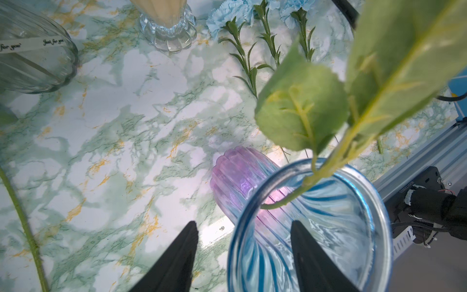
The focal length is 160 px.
From the fingertips, the distance to the vase seen at [357, 213] comes to 8.5 cm.
